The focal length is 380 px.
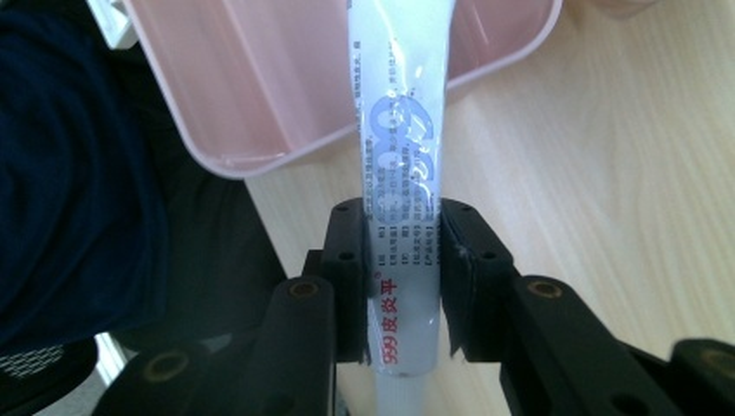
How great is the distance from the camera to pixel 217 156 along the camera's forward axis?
0.557 feet

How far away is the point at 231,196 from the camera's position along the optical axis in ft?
1.155

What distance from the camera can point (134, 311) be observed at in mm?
355

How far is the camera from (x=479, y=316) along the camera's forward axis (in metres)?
0.077

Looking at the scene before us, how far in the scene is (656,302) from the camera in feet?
0.874

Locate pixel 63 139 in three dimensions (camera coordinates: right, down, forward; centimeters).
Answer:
(-24.9, -5.7, 30.7)

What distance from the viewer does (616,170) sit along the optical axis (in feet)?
0.845

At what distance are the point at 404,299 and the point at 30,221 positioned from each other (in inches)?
14.13

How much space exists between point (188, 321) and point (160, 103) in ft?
0.703

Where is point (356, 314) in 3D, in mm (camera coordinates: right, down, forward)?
(-2, 22, 79)

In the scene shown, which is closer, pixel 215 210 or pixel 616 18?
pixel 616 18

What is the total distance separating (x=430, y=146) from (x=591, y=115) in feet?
0.723

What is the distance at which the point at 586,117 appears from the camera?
10.04 inches

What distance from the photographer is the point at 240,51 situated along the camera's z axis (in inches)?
10.53

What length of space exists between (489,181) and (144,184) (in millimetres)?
290

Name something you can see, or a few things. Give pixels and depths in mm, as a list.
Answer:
- white squeezable ointment tube (399, 130): 89 mm

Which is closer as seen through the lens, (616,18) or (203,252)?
(616,18)
